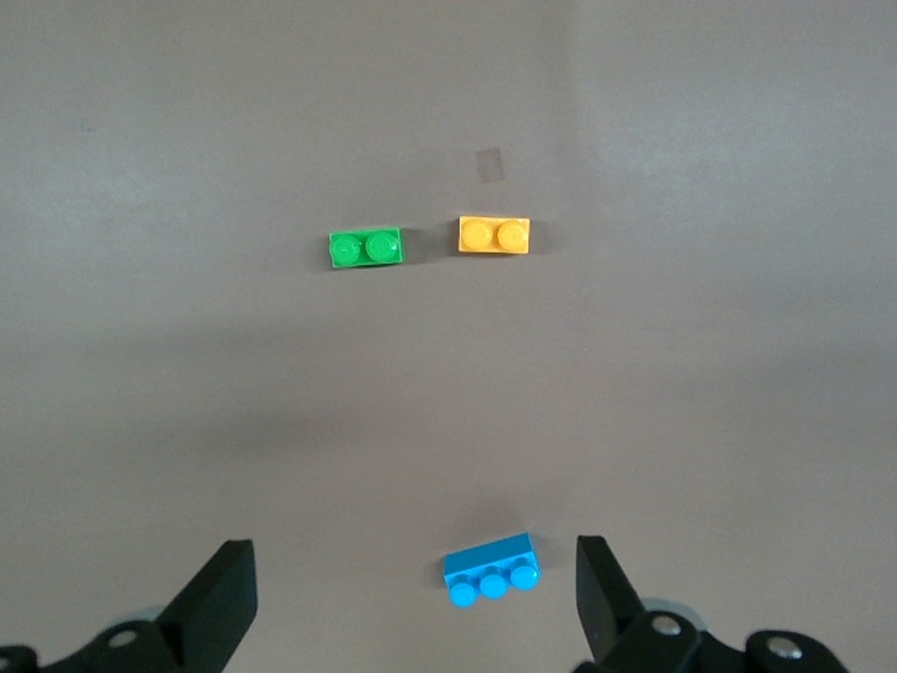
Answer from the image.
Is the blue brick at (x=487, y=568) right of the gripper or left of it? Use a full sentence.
The blue brick at (x=487, y=568) lies to the gripper's right.

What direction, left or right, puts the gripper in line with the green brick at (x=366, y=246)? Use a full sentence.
Horizontally, the green brick at (x=366, y=246) is offset from the gripper to the left.

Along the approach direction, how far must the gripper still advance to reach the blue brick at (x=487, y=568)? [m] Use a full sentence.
Moving straight along its axis, the tool tip reaches the level of the blue brick at (x=487, y=568) after 0.362 metres.

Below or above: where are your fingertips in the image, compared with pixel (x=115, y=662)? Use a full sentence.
In the image, the fingertips are above pixel (x=115, y=662).

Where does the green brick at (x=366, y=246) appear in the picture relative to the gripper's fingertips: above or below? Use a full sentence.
The green brick at (x=366, y=246) appears above the gripper's fingertips in the picture.

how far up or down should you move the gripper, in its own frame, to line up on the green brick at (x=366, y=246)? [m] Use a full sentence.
In the gripper's frame, the vertical correction needed to align with the green brick at (x=366, y=246) is 0.118 metres up.

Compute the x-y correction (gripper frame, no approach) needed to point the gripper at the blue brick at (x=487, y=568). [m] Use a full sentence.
In gripper coordinates, pointing the fingers straight at the blue brick at (x=487, y=568) calls for a shift of 0.044 metres to the right and 0.196 metres down.

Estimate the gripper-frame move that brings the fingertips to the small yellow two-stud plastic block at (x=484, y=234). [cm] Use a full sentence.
Using the gripper's own axes, the move from the fingertips to the small yellow two-stud plastic block at (x=484, y=234) is 3.7 centimetres to the right, 12.9 centimetres up and 32.5 centimetres forward.

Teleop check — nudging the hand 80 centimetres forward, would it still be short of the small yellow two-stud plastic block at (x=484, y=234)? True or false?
False.

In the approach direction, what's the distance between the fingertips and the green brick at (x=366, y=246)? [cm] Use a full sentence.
Moving straight along its axis, the tool tip reaches the level of the green brick at (x=366, y=246) after 31.8 centimetres.

